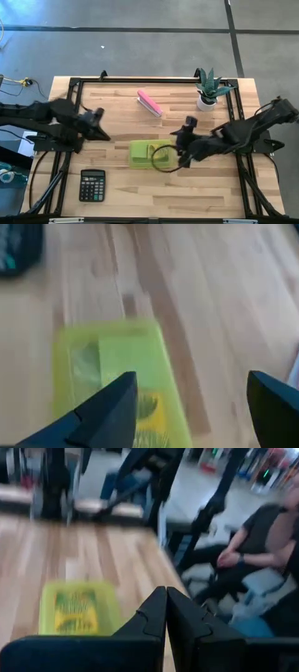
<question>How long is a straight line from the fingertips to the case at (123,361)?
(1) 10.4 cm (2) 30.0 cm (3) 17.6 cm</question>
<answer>2</answer>
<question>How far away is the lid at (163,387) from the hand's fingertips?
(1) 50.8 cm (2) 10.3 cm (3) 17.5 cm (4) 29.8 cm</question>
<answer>4</answer>
